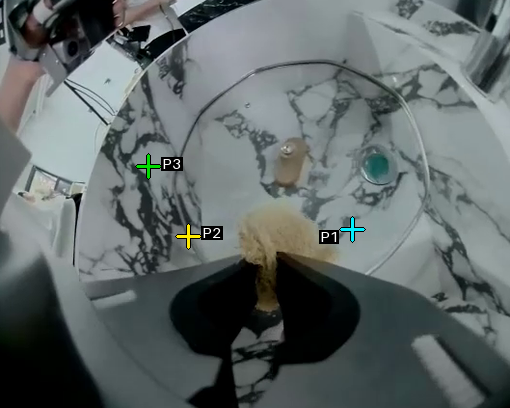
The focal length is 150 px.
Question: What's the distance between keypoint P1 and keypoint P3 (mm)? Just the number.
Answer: 264

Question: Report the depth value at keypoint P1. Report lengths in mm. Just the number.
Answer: 158

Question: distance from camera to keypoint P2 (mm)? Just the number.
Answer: 201

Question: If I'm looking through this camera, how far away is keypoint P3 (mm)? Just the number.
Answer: 155

